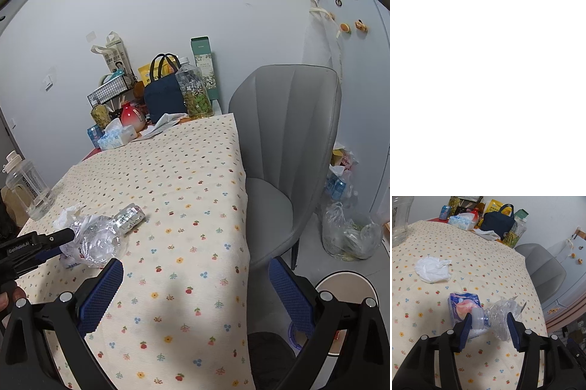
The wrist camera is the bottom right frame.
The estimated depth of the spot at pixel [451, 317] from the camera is 13.2 cm.
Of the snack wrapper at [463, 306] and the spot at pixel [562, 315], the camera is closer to the snack wrapper at [463, 306].
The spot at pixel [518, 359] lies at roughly 13.7 cm from the camera.
